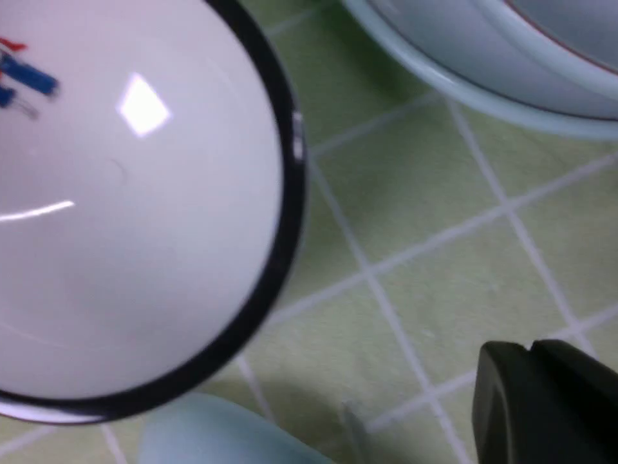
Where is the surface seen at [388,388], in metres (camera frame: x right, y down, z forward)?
(0.024, 0.047, 0.175)

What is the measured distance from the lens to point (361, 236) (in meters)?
0.178

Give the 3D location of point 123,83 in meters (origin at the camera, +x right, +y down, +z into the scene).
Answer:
(-0.050, -0.040, 0.157)

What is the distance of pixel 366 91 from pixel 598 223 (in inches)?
3.14

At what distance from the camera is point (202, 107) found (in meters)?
0.147

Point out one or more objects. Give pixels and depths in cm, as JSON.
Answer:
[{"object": "white black-rimmed bowl", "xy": [82, 225], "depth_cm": 16.0}]

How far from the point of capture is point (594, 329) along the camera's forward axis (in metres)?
0.173

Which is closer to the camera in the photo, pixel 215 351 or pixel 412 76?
pixel 215 351

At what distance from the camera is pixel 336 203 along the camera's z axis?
178 millimetres

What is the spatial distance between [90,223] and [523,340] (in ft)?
0.424

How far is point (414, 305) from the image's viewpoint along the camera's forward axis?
0.576 ft

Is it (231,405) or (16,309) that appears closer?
(16,309)

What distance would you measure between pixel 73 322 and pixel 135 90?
0.063 meters

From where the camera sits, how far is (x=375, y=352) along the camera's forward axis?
0.575 ft

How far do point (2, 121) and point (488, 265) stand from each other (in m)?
0.146

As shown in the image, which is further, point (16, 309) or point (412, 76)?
point (412, 76)

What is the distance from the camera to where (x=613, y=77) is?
0.409ft

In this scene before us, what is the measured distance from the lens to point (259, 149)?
5.26 inches
